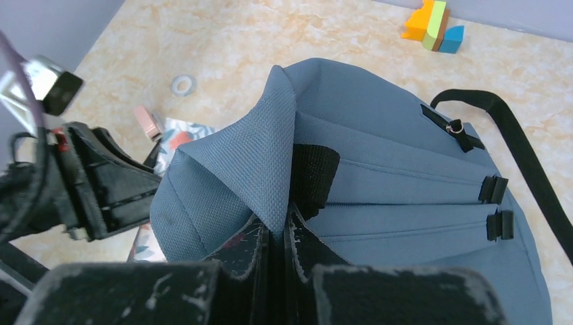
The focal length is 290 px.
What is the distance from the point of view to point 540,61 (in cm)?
47.4

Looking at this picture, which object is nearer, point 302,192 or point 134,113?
point 302,192

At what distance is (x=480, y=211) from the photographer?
1.120 ft

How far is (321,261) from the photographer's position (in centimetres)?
7.6

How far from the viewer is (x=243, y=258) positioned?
0.076m

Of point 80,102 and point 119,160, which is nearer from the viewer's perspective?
point 119,160

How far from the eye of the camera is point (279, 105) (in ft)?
0.414

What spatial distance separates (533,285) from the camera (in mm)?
363

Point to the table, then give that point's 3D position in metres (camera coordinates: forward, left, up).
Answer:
(284,34), at (0.577, 0.005, 0.258)

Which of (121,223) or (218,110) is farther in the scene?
(218,110)

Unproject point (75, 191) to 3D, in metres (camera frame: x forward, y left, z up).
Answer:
(0.237, 0.173, -0.022)

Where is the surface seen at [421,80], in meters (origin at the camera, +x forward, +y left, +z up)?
(0.498, -0.232, 0.144)

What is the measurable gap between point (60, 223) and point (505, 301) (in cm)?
48.4

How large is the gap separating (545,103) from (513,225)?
0.755ft

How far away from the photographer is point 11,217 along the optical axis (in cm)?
23.2

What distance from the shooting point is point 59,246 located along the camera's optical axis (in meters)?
0.510

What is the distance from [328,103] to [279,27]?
0.432m

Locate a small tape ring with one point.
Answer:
(180,84)

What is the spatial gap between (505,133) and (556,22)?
0.204m
